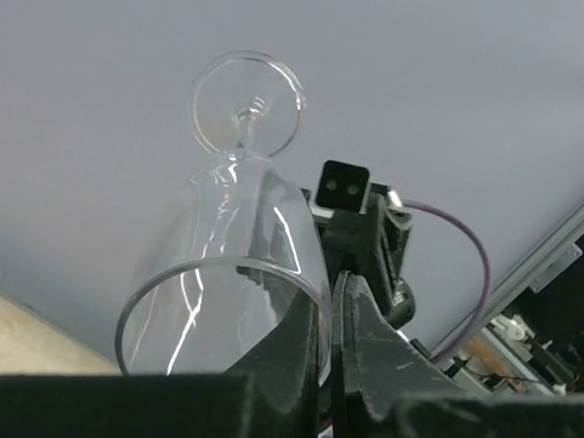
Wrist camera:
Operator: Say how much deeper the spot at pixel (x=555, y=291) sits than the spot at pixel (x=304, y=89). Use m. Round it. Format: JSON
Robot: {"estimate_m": 0.19}
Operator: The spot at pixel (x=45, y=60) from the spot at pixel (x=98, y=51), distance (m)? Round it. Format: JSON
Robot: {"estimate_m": 0.08}
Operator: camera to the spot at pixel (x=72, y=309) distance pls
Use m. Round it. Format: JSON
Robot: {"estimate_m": 0.93}
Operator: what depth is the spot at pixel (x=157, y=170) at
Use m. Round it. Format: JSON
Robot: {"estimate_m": 0.84}
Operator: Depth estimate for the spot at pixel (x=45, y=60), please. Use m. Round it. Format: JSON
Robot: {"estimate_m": 0.79}
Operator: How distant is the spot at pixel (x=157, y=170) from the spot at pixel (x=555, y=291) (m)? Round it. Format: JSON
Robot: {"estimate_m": 0.75}
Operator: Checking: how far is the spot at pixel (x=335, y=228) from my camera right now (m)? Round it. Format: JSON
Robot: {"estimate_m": 0.39}
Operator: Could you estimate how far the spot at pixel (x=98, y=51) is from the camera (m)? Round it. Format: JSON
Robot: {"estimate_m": 0.78}
